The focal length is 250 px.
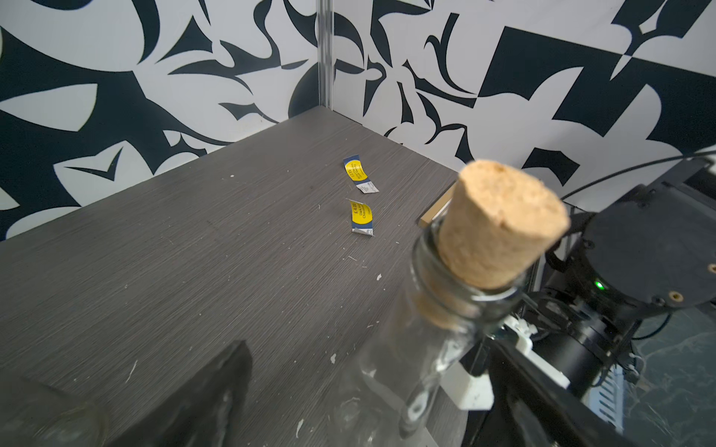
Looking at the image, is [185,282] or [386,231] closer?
[185,282]

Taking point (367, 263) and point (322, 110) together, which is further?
point (322, 110)

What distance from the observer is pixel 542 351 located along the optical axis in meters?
0.188

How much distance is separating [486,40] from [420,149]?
11.70 inches

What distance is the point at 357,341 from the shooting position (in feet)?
1.161

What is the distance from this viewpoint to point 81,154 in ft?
1.461

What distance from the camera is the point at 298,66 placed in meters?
0.738

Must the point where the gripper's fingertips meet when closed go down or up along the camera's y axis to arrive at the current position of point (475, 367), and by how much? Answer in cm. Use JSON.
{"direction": "down", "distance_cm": 2.8}

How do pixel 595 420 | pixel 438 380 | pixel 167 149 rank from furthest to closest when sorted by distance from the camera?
pixel 167 149 > pixel 438 380 > pixel 595 420

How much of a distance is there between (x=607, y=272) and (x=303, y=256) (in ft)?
1.265

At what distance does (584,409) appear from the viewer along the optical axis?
0.063 meters

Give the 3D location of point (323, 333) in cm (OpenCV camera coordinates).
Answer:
(-5.9, 15.9, 35.6)

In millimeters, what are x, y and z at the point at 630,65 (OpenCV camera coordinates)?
(474, -250, 446)

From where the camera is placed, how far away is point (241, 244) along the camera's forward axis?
44.1 centimetres

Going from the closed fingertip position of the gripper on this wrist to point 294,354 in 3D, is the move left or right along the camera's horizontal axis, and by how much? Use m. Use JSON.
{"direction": "left", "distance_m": 0.095}

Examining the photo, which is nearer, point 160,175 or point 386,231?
point 386,231

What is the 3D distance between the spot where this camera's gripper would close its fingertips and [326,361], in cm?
27.6

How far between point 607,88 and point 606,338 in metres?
0.512

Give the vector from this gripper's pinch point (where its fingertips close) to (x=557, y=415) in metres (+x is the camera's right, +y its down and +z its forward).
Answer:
(0.049, -0.002, -0.031)

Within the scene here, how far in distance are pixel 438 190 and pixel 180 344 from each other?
21.40 inches

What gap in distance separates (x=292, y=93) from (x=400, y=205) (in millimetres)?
489

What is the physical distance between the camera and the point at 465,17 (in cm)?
54.5

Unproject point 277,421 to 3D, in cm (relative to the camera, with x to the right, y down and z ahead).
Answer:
(-10.0, 22.2, 28.6)

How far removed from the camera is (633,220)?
0.142m

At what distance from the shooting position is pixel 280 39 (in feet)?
2.155

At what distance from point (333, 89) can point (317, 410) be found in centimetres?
82.5

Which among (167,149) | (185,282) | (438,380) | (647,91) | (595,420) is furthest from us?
(167,149)
